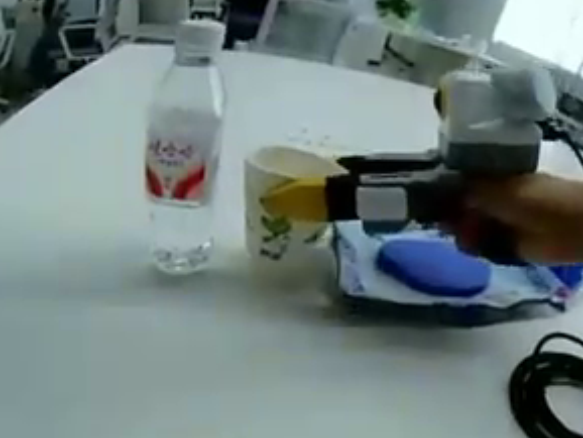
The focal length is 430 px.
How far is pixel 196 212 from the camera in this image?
29.4cm

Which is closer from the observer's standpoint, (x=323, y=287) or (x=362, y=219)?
(x=362, y=219)

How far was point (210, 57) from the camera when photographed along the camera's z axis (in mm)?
257

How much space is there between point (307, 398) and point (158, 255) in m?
0.156

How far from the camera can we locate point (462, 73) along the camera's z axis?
0.251 meters

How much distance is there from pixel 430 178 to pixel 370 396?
141 mm

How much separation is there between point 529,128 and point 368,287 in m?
0.167

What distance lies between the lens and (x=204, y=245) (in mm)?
319

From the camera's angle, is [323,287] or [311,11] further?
[311,11]

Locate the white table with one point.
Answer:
(39, 384)

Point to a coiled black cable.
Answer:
[567, 396]

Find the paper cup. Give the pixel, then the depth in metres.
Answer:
(263,227), 0.309 metres

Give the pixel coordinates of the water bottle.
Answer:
(182, 150)

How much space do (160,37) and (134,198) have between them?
233.0 cm

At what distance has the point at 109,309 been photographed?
0.279m

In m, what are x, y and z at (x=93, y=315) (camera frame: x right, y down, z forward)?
(-0.143, 0.060, 0.272)

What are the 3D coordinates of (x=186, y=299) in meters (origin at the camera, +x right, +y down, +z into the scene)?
(-0.077, 0.054, 0.298)

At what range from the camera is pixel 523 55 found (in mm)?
3498

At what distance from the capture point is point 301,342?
278mm

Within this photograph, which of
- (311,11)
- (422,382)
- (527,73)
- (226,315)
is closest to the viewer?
(527,73)

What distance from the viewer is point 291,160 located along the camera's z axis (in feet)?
1.076
